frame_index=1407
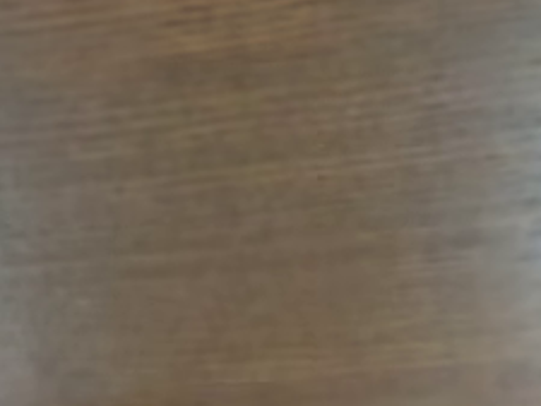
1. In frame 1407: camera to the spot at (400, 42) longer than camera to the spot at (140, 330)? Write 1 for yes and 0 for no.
0
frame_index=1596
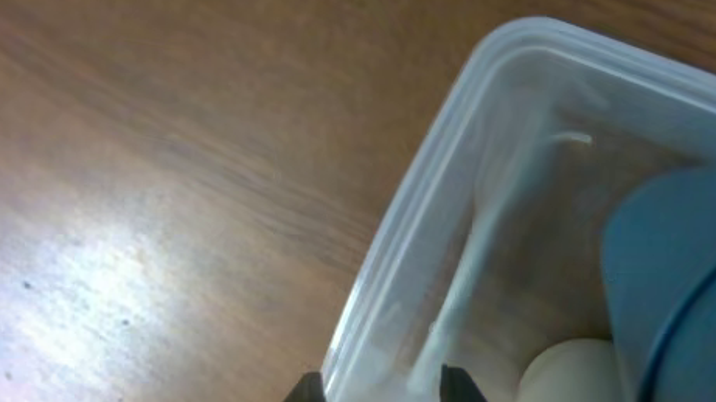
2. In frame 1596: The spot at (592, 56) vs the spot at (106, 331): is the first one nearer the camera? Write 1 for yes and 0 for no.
1
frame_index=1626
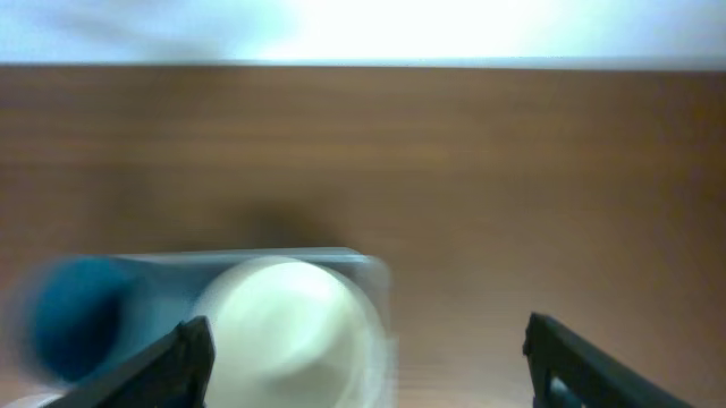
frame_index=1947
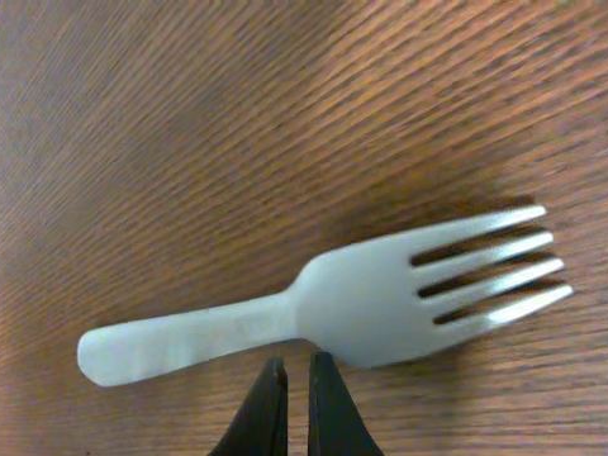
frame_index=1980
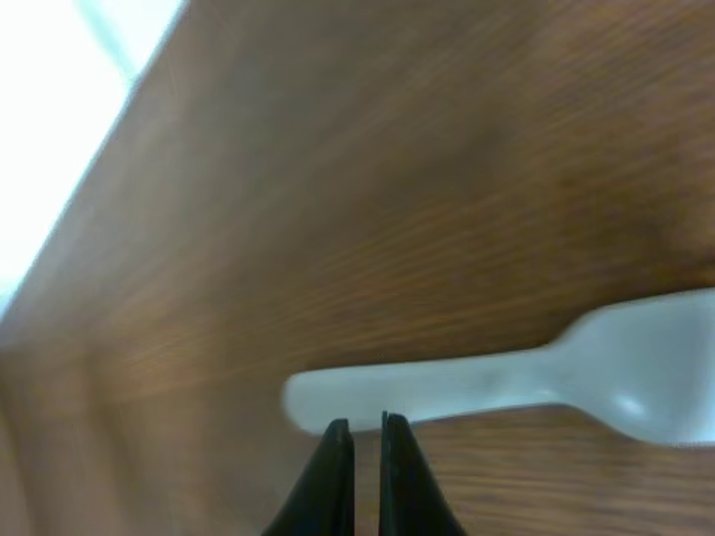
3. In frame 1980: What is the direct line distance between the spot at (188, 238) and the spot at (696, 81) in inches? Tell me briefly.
Straight line: 8 inches.
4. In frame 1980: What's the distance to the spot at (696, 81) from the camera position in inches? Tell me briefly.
Roughly 3 inches.
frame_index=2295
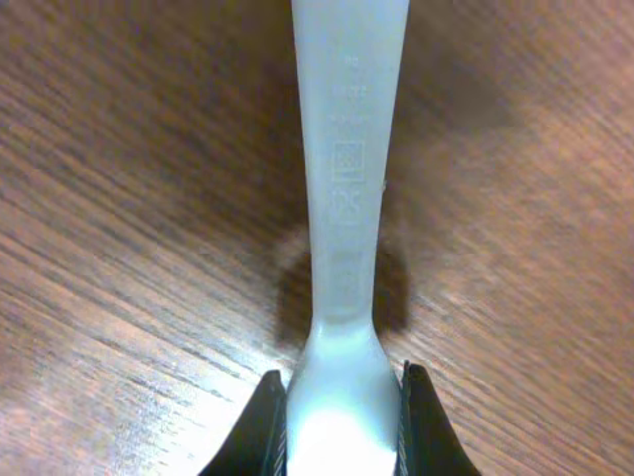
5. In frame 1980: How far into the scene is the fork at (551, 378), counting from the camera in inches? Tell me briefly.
Maybe 4 inches.
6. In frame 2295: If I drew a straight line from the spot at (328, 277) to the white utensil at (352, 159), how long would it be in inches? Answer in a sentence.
I get 1 inch.
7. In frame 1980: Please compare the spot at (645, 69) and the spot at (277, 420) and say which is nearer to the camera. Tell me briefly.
Should be the spot at (645, 69).
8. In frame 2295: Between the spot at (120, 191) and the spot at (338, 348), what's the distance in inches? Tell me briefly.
roughly 2 inches
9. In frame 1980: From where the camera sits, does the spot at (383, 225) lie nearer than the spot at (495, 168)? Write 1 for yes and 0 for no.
0
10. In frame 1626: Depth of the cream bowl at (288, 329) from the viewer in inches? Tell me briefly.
Maybe 17 inches.
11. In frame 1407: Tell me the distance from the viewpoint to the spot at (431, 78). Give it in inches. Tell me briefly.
6 inches or so.
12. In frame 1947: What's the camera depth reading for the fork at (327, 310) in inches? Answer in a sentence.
The depth is 4 inches.
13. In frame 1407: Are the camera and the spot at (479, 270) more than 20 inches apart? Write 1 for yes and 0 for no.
0
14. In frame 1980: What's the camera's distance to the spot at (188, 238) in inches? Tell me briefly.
Maybe 9 inches.
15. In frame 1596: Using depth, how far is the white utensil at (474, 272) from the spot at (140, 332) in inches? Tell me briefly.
About 9 inches.
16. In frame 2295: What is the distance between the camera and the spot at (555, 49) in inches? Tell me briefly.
Roughly 4 inches from the viewpoint.
